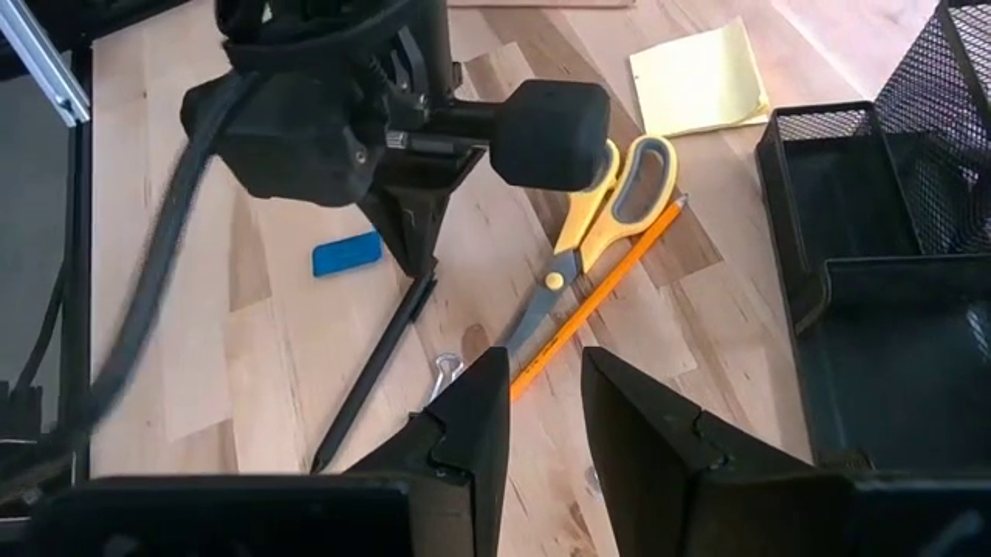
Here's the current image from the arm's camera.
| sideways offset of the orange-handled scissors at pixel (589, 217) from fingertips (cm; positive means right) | 4.0 |
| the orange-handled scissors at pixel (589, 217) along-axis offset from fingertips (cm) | 20.1 |
